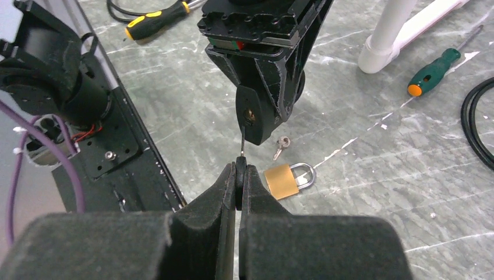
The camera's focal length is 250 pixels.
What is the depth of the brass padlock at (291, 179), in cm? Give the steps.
Actual size ≈ 3.5 cm
Edge pixels: (286, 164), (296, 193)
Size in pixels = √((296 - 286)² + (193 - 164)²) = 31 px
Depth = focal length · actual size / size in pixels = 250 · 3.5 / 31 = 28.2 cm
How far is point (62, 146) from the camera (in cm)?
34.3
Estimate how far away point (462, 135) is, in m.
0.30
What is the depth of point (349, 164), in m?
0.30
